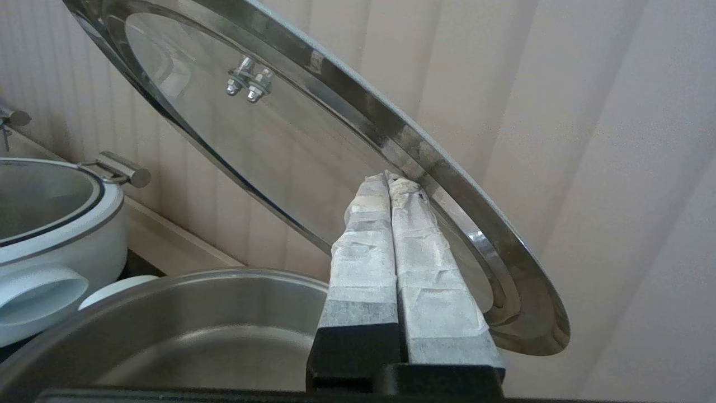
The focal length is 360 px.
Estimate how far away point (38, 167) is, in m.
0.532
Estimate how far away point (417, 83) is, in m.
0.322
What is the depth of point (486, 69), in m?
0.288
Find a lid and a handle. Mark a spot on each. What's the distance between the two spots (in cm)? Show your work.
Lid: at (51, 192), depth ~ 51.1 cm
Handle: at (41, 290), depth ~ 36.7 cm
Difference in the image plane ~ 15.9 cm
Depth difference = 51.1 - 36.7 = 14.4 cm
Straight-line distance = sqrt(difference in the image plane**2 + depth difference**2) = sqrt(15.9**2 + 14.4**2) = 21.5 cm
